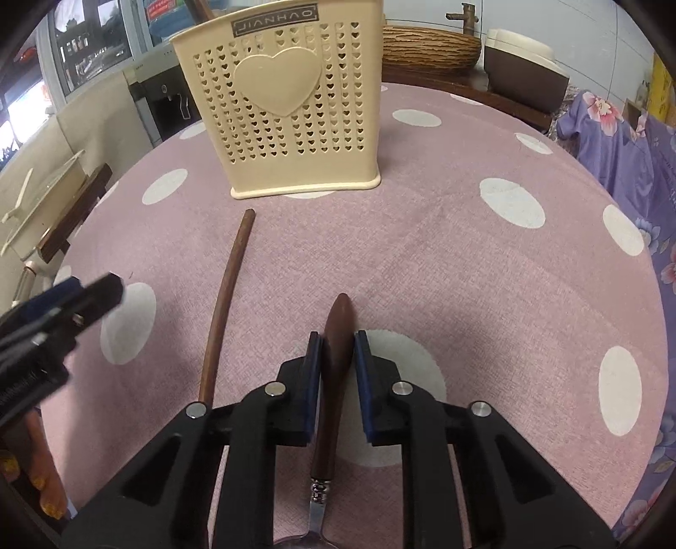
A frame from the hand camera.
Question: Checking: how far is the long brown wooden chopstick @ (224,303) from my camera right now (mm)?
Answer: Its depth is about 147 millimetres.

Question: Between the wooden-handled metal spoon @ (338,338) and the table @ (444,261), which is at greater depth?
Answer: I'd go with the table.

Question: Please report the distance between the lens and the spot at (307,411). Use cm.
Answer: I'd say 6.9 centimetres.

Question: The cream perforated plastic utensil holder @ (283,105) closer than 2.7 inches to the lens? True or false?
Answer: False.

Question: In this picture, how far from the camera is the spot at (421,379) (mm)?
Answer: It's about 116 millimetres away.

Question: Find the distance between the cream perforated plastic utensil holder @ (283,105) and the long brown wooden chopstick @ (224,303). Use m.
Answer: That's roughly 0.135 metres.

